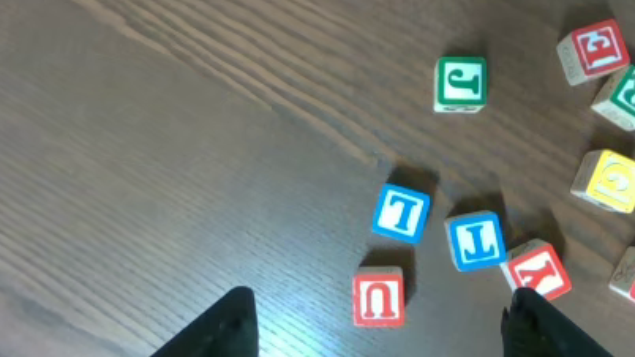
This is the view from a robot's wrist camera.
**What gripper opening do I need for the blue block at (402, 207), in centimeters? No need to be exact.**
3 cm

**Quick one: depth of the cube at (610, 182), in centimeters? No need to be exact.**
31 cm

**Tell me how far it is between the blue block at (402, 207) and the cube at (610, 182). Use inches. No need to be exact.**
5 in

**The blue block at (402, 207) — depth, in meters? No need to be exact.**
0.31 m

